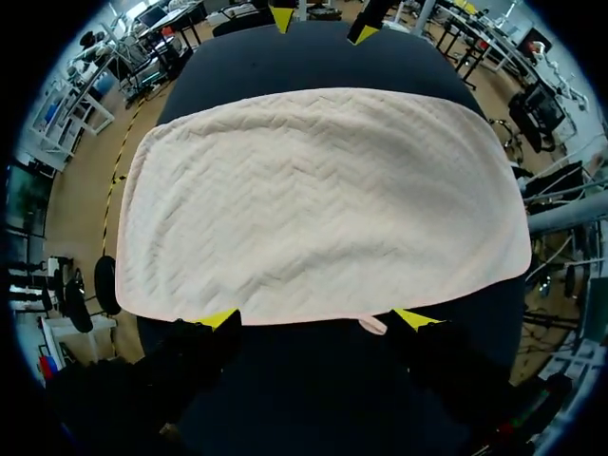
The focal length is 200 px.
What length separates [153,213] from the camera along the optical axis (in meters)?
0.216

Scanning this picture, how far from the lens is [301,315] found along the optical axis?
0.202 metres

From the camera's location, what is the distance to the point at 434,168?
0.754 ft

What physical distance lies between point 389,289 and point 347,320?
0.059 metres

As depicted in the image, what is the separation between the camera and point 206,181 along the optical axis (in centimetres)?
22.3

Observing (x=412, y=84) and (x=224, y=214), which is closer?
(x=224, y=214)

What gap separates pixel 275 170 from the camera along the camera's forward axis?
0.225 meters

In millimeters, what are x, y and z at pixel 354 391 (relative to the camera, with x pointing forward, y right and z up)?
(191, 53, -195)

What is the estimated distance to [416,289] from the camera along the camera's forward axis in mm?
206

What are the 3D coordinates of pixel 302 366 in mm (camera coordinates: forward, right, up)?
(198, -11, -151)

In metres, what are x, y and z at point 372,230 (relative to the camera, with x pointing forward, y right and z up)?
(0.217, 0.067, 0.006)

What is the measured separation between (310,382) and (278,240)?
0.570ft

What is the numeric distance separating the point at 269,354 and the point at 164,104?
1.556 ft

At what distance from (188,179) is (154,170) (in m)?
0.082

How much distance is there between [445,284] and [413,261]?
57 millimetres

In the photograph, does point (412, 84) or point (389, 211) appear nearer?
point (389, 211)

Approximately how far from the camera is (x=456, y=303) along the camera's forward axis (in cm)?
20.6

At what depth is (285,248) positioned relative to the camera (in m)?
0.212

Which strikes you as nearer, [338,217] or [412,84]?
[338,217]

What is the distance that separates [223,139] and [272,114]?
7.4cm

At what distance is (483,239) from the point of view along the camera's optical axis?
0.713 ft
